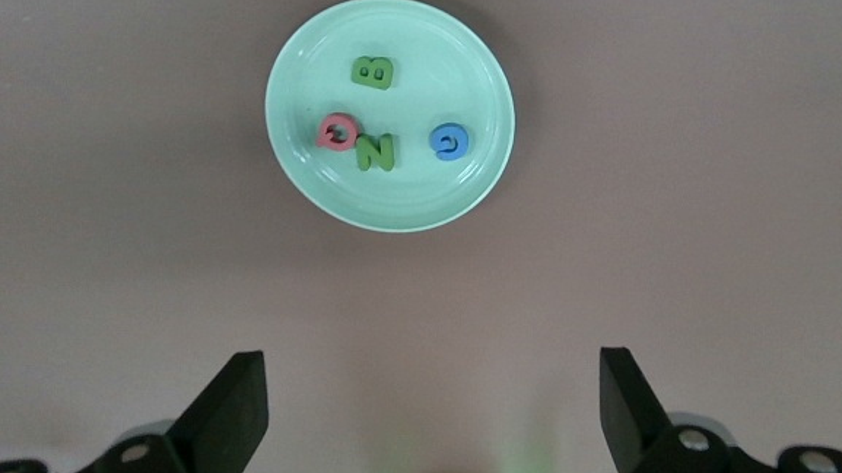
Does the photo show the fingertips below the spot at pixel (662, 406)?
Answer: No.
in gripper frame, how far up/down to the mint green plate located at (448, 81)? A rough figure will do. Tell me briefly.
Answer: The gripper should go 8cm up.
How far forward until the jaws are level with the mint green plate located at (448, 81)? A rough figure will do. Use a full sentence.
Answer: The along-axis distance from the fingertips to the mint green plate located at (448, 81) works out to 30cm.
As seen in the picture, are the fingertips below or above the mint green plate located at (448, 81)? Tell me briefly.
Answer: In the picture, the fingertips are below the mint green plate located at (448, 81).
